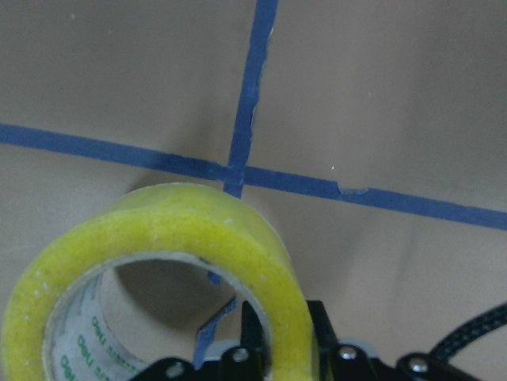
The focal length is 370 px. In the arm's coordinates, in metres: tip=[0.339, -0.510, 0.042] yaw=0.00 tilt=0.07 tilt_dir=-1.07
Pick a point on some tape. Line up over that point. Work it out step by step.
Tape: pixel (57, 336)
Spot straight below the gripper: (282, 324)
Error right in the image ≈ -0.085 m
Error up in the image ≈ 0.012 m (as if seen from straight overhead; perspective puts the point's pixel below the landing spot)
Image right, in the arm's axes = (cos(yaw), sin(yaw)) = (cos(0.00), sin(0.00)) = (1.000, 0.000)
Image up, in the arm's axes = (-sin(yaw), cos(yaw)) = (0.000, 1.000)
Move = error right × image right + error up × image up = -0.085 × (1.000, 0.000) + 0.012 × (0.000, 1.000) = (-0.085, 0.012) m
New position = tip + move = (0.339, -0.510) + (-0.085, 0.012) = (0.254, -0.498) m
Length of the move = √((-0.085)² + 0.012²) = 0.086 m
Lined up before the move (within 0.02 m)? 0.086 ≥ 0.02, so no
